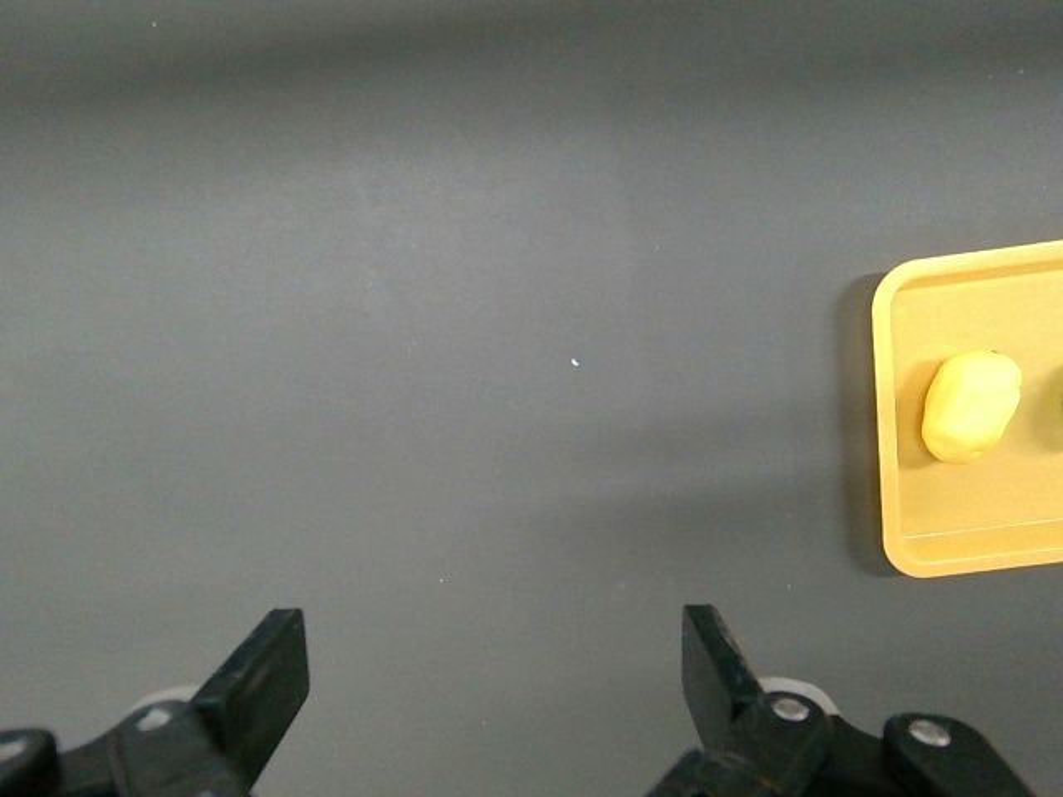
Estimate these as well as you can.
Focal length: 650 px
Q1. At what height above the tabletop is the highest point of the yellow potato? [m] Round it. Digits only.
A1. 0.05

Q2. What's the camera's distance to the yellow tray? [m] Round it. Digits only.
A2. 0.55

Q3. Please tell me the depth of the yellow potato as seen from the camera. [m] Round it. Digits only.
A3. 0.49

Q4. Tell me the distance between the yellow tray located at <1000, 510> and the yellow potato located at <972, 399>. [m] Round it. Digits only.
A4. 0.13

